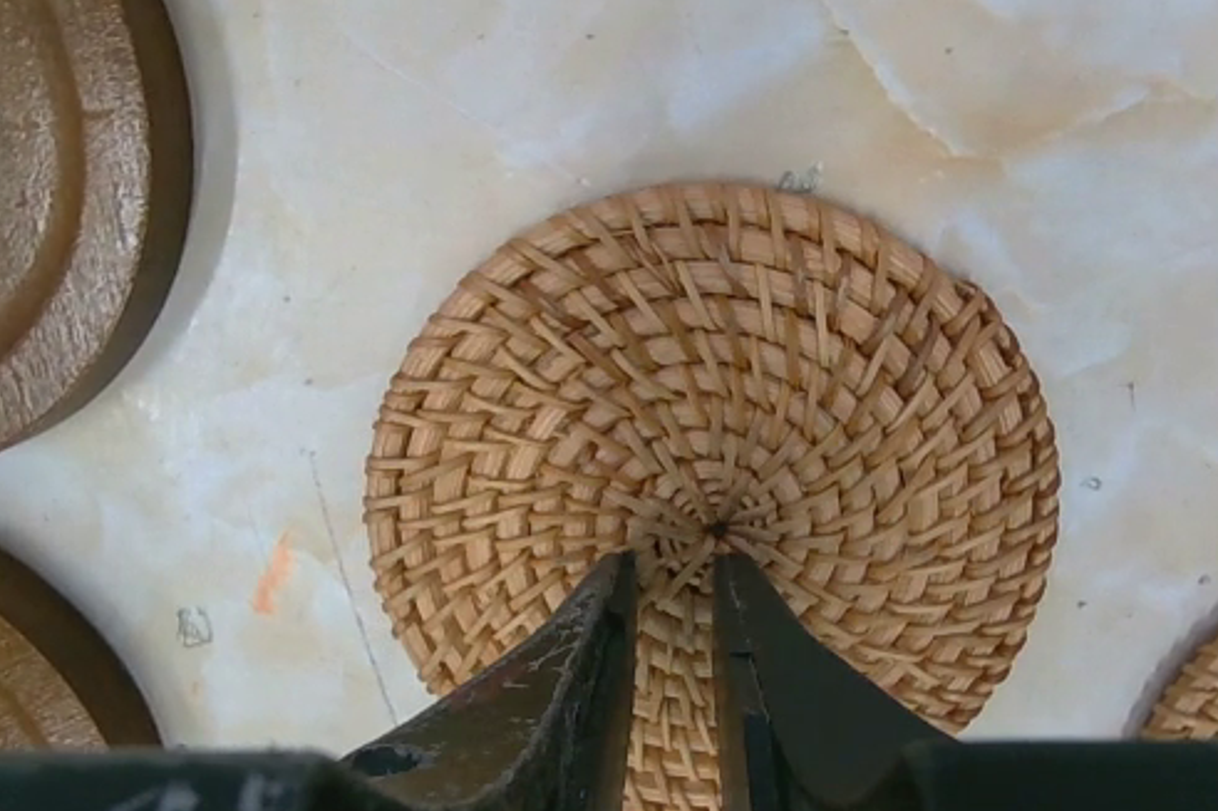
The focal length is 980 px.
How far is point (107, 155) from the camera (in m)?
0.13
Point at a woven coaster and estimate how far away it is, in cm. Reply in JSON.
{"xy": [713, 482], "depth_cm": 14.6}
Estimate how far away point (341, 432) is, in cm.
15.0
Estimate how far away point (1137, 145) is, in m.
0.14
